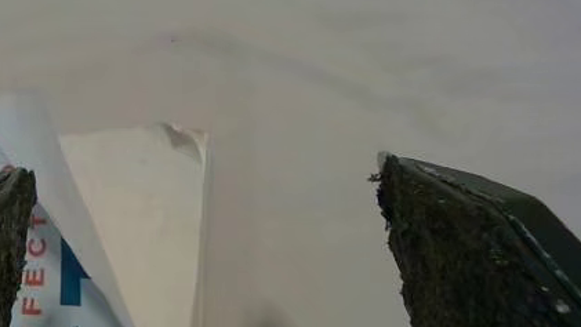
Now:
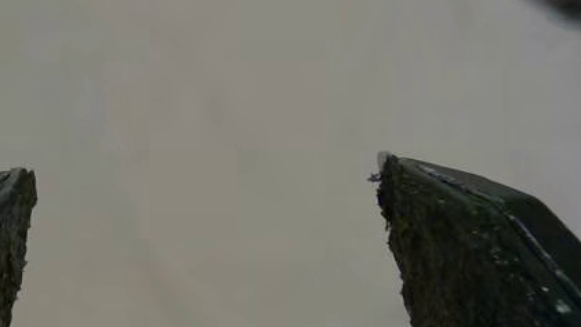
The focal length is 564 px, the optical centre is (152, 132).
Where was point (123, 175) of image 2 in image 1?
out of view
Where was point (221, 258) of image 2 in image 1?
out of view
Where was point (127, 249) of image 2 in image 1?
out of view
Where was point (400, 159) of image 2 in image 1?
on the gripper
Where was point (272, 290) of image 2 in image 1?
out of view
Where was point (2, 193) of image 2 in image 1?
on the gripper
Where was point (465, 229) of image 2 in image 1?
on the gripper
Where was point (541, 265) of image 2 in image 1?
on the gripper
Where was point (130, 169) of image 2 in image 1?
out of view
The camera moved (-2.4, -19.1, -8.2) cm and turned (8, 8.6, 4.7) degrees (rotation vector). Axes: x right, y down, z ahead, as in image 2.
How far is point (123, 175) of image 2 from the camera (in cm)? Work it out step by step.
Match in image 1: out of view, so can't triangulate
Depth by eye ≈ 49.3 cm
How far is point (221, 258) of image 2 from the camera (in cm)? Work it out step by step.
Match in image 1: out of view, so can't triangulate
Depth by eye ≈ 42.3 cm
